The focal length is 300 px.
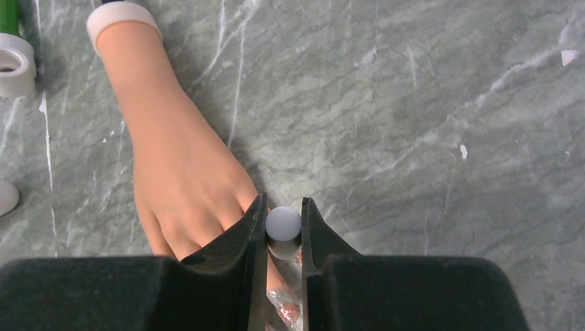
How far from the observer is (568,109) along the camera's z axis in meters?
0.161

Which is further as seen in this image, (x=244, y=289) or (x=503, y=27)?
(x=503, y=27)

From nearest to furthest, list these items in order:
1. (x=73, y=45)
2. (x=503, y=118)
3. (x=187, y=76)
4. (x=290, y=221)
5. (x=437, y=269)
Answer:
(x=437, y=269), (x=290, y=221), (x=503, y=118), (x=187, y=76), (x=73, y=45)

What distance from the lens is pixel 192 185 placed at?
189 mm

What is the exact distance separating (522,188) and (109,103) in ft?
1.034

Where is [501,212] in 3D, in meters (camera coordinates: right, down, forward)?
(0.114, 0.027, 0.166)

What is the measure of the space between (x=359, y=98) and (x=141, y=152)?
0.149 metres

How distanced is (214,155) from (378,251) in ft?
0.394

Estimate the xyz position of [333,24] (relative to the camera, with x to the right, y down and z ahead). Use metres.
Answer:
(0.025, -0.097, 0.207)

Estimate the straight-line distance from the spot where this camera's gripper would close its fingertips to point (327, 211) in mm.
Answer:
54

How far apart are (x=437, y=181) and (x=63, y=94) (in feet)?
1.090

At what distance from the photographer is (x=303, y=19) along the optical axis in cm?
21.5

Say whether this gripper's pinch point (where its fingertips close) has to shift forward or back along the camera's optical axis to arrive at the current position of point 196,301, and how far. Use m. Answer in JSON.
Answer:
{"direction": "back", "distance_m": 0.099}

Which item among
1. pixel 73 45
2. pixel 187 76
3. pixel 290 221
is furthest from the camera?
pixel 73 45

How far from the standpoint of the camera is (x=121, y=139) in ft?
0.835

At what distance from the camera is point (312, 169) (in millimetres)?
201

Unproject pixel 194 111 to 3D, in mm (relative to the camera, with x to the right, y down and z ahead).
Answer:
(-72, -37, 208)

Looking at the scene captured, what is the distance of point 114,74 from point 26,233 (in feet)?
0.636

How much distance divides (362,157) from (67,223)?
0.264m

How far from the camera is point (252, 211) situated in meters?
0.121

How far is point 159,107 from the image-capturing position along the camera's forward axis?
0.651ft

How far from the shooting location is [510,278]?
16.1cm

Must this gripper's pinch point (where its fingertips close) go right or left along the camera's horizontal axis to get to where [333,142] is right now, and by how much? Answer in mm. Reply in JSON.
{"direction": "right", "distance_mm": 29}

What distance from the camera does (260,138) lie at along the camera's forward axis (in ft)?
0.705

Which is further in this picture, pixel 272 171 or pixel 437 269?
pixel 272 171

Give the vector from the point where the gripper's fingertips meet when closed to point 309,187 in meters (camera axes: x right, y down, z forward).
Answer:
(0.013, -0.003, 0.051)

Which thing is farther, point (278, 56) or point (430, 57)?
point (278, 56)
